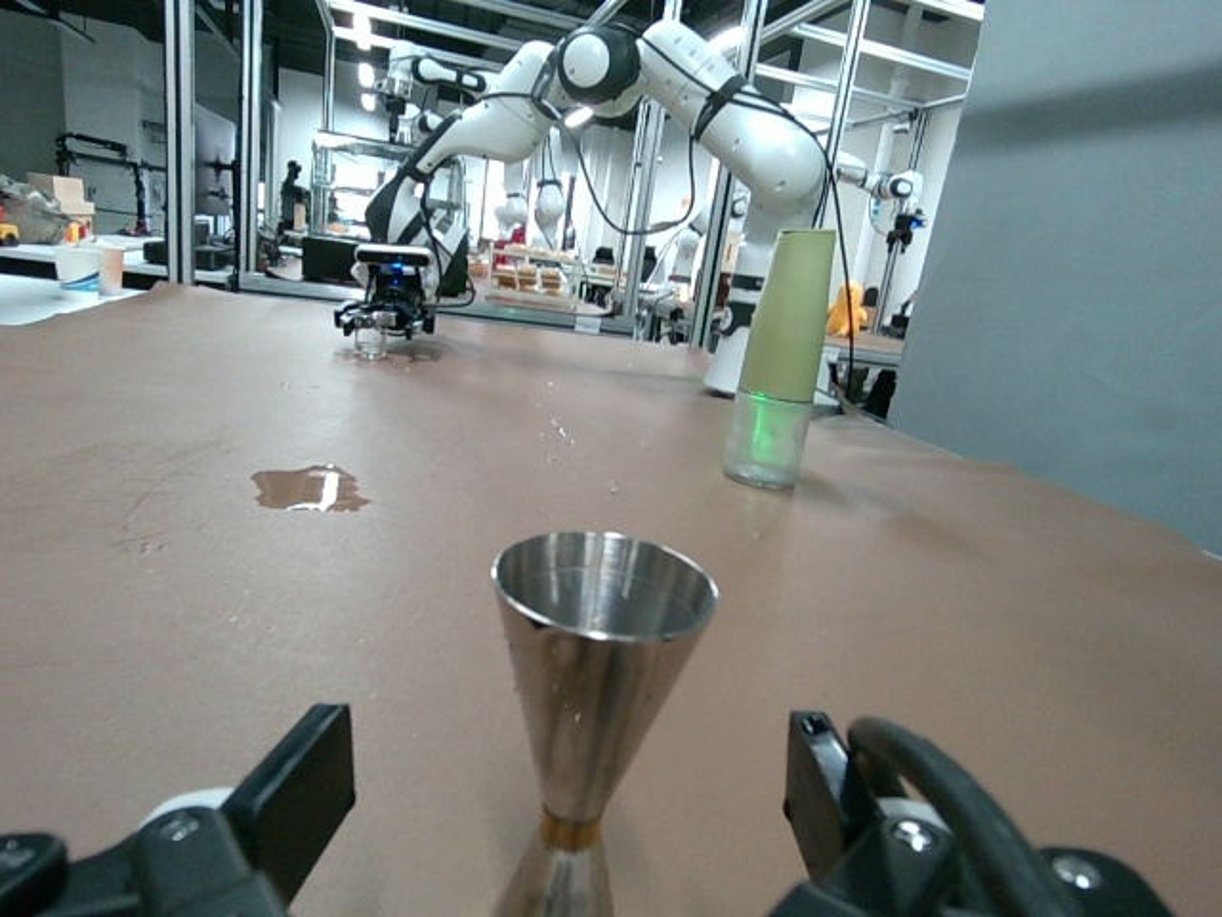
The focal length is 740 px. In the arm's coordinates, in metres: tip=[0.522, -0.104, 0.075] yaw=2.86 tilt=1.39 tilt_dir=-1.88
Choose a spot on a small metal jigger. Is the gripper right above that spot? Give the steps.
Small metal jigger: pixel (604, 612)
Spot straight below the gripper: (570, 746)
Offset right in the picture ~ 0.004 m
Offset up in the picture ~ 0.017 m
Picture right, in the arm's axes = (cos(yaw), sin(yaw)) = (cos(2.86), sin(2.86)) = (-0.961, 0.278)
Picture up, in the arm's axes = (-sin(yaw), cos(yaw)) = (-0.278, -0.961)
Move = offset right * picture right + offset up * picture up = 0.004 * (-0.961, 0.278) + 0.017 * (-0.278, -0.961) = (-0.009, -0.015) m
New position = tip + move = (0.522, -0.104) + (-0.009, -0.015) = (0.513, -0.119) m
Length of the move = sqrt((-0.009)**2 + (-0.015)**2) = 0.017 m
Lined up (within 0.02 m)? 0.017 < 0.02, so yes
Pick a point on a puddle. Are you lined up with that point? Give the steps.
Puddle: pixel (325, 488)
Spot straight below the gripper: (570, 746)
Offset right in the picture ~ -0.190 m
Offset up in the picture ~ 0.362 m
Picture right, in the arm's axes = (cos(yaw), sin(yaw)) = (cos(2.86), sin(2.86)) = (-0.961, 0.278)
Picture up, in the arm's axes = (-sin(yaw), cos(yaw)) = (-0.278, -0.961)
Move = offset right * picture right + offset up * picture up = -0.190 * (-0.961, 0.278) + 0.362 * (-0.278, -0.961) = (0.082, -0.401) m
New position = tip + move = (0.522, -0.104) + (0.082, -0.401) = (0.604, -0.505) m
Length of the move = sqrt(0.082**2 + (-0.401)**2) = 0.409 m
Lined up (within 0.02 m)? 0.409 >= 0.02, so no
